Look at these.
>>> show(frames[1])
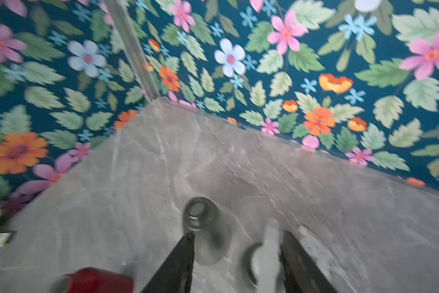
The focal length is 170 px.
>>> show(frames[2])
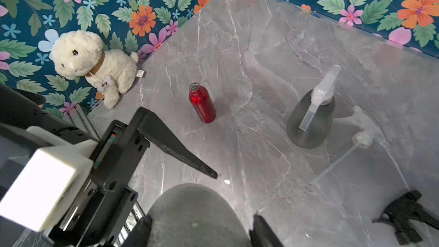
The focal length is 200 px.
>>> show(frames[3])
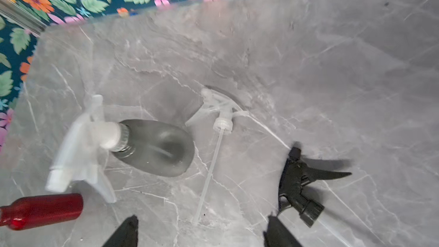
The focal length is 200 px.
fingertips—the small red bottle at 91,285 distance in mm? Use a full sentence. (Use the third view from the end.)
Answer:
The straight-line distance between the gripper tips and the small red bottle at 91,285 is 258 millimetres.
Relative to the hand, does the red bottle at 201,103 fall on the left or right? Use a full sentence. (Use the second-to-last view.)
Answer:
The lateral correction needed for the red bottle at 201,103 is to the right.
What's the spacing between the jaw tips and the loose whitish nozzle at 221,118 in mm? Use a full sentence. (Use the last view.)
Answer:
From the fingertips, the distance to the loose whitish nozzle at 221,118 comes to 243 millimetres.
